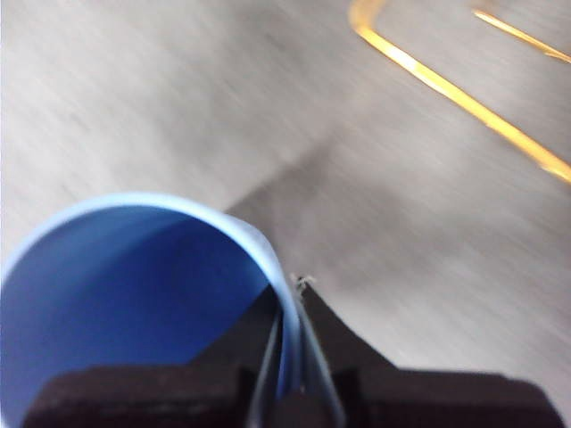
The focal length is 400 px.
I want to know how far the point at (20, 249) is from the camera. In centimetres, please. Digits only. 11.4
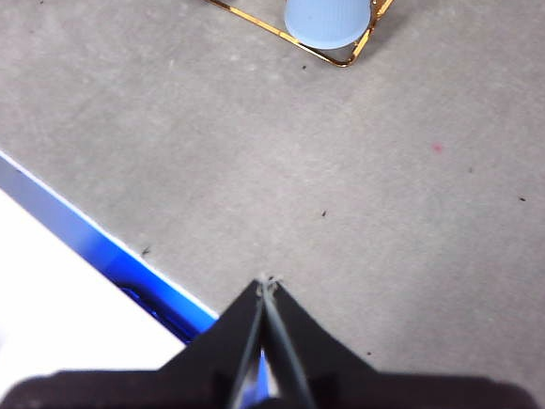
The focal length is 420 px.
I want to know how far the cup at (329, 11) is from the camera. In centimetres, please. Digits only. 37.1
